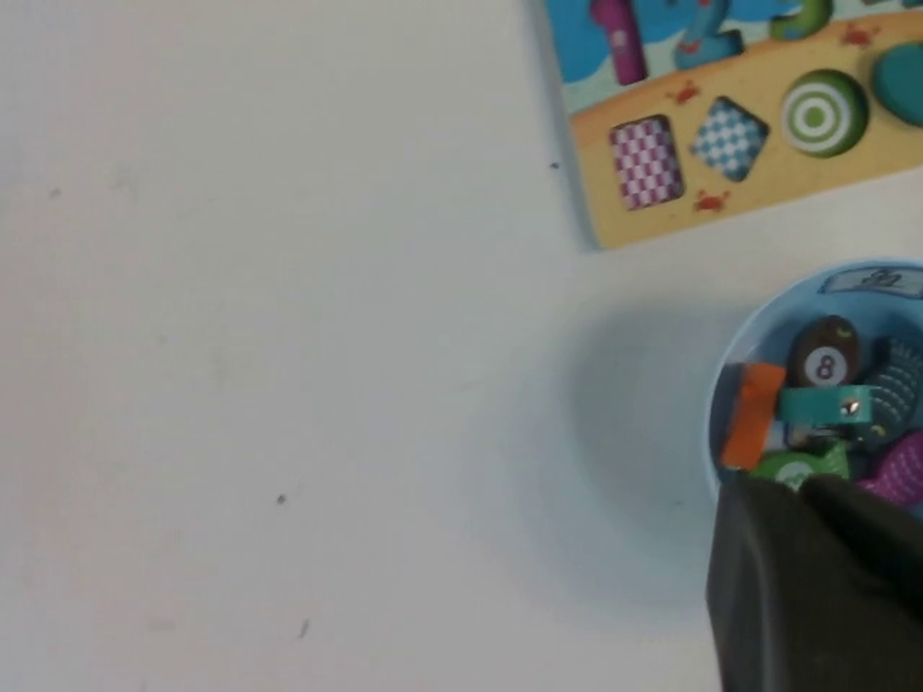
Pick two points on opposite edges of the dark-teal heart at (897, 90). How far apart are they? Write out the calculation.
Physical size ≈ 2.7 cm
Edge pixels: (897, 46), (897, 116)
Size in pixels = 116 - 46 = 70 px
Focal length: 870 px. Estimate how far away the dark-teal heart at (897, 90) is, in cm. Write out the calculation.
Distance from the camera = focal length × physical size / size in pixels = 870 × 2.7 / 70 = 33.6 cm
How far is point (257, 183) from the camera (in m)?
0.356
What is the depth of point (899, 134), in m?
0.340
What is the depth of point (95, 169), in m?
0.360
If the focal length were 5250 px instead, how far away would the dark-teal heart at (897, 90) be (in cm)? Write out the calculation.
Distance from the camera = focal length × physical size / size in pixels = 5250 × 2.7 / 70 = 202.5 cm
